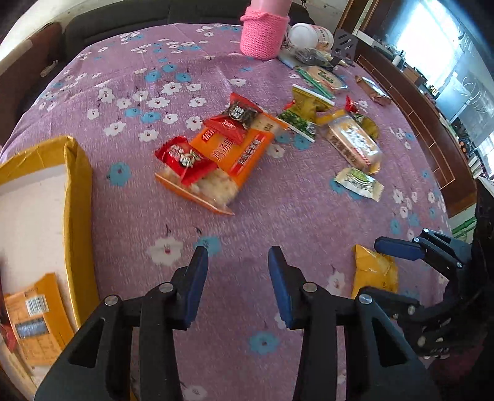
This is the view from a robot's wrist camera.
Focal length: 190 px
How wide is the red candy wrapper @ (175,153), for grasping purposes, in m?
A grasp on the red candy wrapper @ (175,153) requires a jaw opening of about 0.021 m.
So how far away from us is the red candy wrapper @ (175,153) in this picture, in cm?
The estimated depth of the red candy wrapper @ (175,153) from the camera is 12.6 cm.
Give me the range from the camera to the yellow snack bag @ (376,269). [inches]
The z-distance from the camera to the yellow snack bag @ (376,269) is 5.0 in.
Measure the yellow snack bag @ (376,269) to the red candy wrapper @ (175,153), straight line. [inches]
Measured in 3D, the distance from the yellow snack bag @ (376,269) to the red candy wrapper @ (175,153) is 7.5 in.
